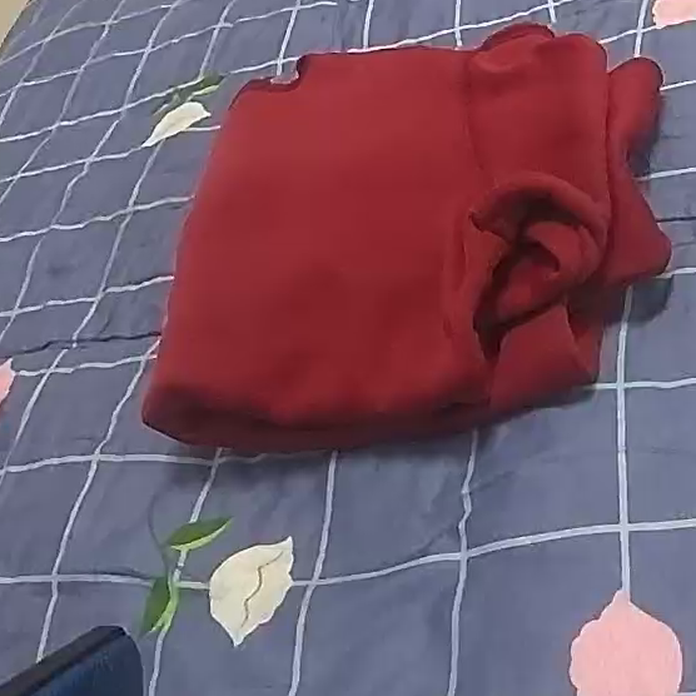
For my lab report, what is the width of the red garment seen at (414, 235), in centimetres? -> Just about 23.2 centimetres.
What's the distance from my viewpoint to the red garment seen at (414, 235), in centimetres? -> I'd estimate 42.8 centimetres.
